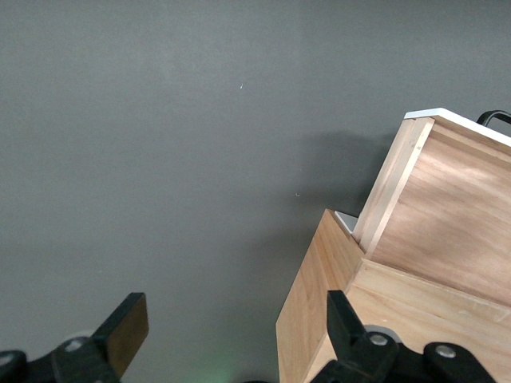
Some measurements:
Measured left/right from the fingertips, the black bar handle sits 0.303 metres right.
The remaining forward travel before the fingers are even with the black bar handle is 0.222 metres.
